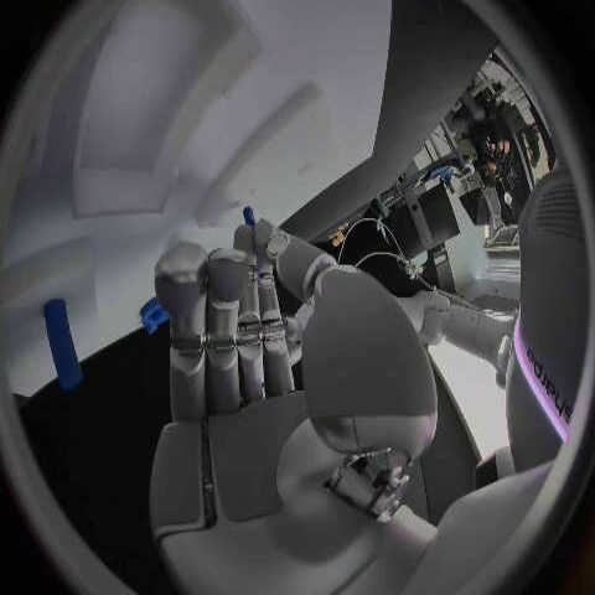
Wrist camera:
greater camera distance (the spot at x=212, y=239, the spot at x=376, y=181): the spot at x=376, y=181
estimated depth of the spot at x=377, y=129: 12 cm
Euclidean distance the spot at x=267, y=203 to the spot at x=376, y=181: 29 cm
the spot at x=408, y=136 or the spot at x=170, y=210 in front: the spot at x=170, y=210
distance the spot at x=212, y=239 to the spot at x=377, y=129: 19 cm
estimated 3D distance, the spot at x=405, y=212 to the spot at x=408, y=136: 98 cm
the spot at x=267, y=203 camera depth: 16 cm
